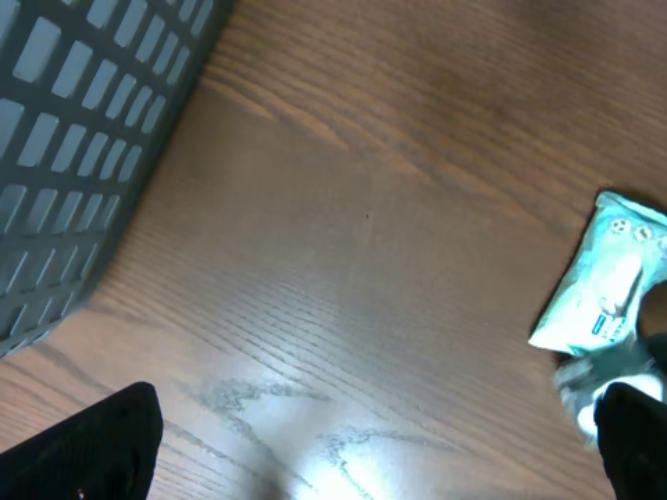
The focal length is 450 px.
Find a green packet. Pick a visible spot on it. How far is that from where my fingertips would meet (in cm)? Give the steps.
Where the fingertips would meet: at (369, 410), depth ≈ 9.5 cm
Green packet: at (638, 250), depth ≈ 30.8 cm
Ahead = object depth - fingertip depth = 30.8 - 9.5 = 21.3 cm
Right of the fingertips ≈ 18.3 cm
Down from the fingertips ≈ -3.4 cm
Distance = √(ahead² + right² + down²) = √(21.3² + 18.3² + (-3.4)²) = 28.3 cm
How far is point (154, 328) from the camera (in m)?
0.34
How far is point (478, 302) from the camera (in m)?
0.34
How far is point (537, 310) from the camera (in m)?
0.34
